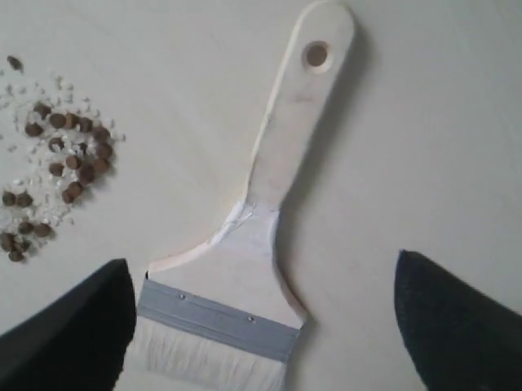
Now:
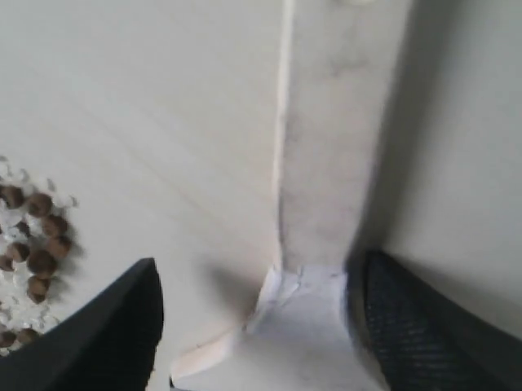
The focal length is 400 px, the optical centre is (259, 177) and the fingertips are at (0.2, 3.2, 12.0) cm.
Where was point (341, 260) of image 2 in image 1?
[278, 202]
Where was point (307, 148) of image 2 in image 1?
[277, 132]
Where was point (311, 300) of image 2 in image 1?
[256, 224]
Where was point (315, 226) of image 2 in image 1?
[269, 179]
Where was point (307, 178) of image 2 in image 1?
[272, 150]
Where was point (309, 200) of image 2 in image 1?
[270, 163]
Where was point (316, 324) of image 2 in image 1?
[255, 241]
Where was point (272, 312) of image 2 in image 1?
[232, 229]
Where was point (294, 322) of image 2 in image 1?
[242, 238]
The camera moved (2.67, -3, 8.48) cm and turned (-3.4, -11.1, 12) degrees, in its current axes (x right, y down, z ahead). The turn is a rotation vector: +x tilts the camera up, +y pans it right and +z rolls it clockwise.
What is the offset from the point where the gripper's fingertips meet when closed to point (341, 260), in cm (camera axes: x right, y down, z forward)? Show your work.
In image 1: (278, 202)
Lens distortion: small
Without the rotation = (278, 202) rotated by (3.4, 11.1, -12) degrees = (359, 166)
Shift in y = 166 - 260 = -94 px
Pixels from centre = 166 - 177 = -11 px
Depth = (focal length * move down - pixels from centre * move ahead) / shift = (400 * (-3) - (-11) * 8.48) / (-94) = (-1200 - (-93.28)) / (-94) = -1106.72 / (-94) = 11.8 cm
Right of the camera = (x - centre x) * depth / focal length = (341 - 259) * 11.8 / 400 = 2.4 cm
Down from the camera = (y - centre y) * depth / focal length = (260 - 177) * 11.8 / 400 = 2.4 cm
From the fingertips = (right, down, depth) - fingertips = (2.4, 2.4, 11.8) - (0.2, 3.2, 12.0) = (2.2, -0.8, -0.2) cm
Between the fingers? maybe
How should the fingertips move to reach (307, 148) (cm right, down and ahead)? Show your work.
In image 1: (277, 132)
Lens distortion: small
Without the rotation = (277, 132) rotated by (3.4, 11.1, -12) degrees = (343, 95)
Shift in y = 95 - 148 = -53 px
Pixels from centre = 95 - 177 = -82 px
Depth = (focal length * move down - pixels from centre * move ahead) / shift = (400 * (-3) - (-82) * 8.48) / (-53) = (-1200 - (-695.36)) / (-53) = -504.64 / (-53) = 9.5 cm
Right of the camera = (x - centre x) * depth / focal length = (307 - 259) * 9.5 / 400 = 1.1 cm
Down from the camera = (y - centre y) * depth / focal length = (148 - 177) * 9.5 / 400 = -0.7 cm
From the fingertips = (right, down, depth) - fingertips = (1.1, -0.7, 9.5) - (0.2, 3.2, 12.0) = (0.9, -3.9, -2.5) cm
Between the fingers? no
